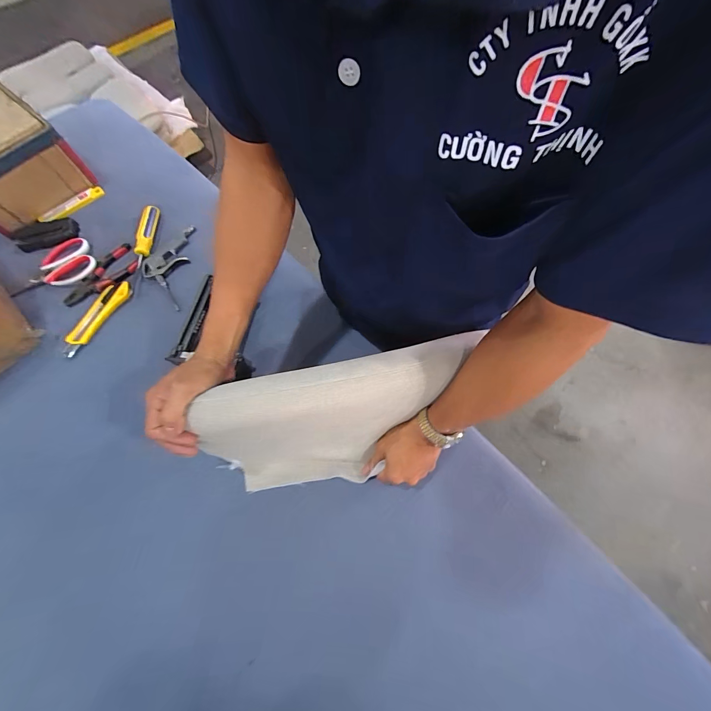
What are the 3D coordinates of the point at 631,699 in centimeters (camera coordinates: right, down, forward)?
(33.6, 42.0, 39.1)

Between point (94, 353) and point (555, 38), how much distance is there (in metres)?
0.708

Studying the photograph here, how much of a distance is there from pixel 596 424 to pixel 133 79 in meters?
2.723

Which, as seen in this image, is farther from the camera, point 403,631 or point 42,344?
point 42,344

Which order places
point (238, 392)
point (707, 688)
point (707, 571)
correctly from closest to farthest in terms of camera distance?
point (238, 392)
point (707, 688)
point (707, 571)

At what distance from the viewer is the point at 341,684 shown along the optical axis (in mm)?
402

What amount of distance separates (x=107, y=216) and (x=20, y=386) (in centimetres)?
38.7

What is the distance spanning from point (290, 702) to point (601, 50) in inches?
24.96

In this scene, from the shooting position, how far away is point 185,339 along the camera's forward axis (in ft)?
1.825

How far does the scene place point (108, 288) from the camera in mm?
590

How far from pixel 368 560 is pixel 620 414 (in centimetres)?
131.3

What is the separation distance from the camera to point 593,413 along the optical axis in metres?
1.276

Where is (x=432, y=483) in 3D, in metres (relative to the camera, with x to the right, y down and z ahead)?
(0.119, 0.197, 0.495)

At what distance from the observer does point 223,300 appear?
381mm

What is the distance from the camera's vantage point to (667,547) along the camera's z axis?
109.7 centimetres

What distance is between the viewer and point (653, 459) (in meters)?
1.232

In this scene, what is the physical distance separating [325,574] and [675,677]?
0.452m

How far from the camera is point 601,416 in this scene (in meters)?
1.271

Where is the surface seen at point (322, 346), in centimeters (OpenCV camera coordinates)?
(-5.9, -1.7, 58.3)

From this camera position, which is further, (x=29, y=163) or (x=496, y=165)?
(x=29, y=163)

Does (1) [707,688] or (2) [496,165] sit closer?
(2) [496,165]

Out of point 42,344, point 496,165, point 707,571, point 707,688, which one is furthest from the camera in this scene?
point 707,571

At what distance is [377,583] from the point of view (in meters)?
0.455
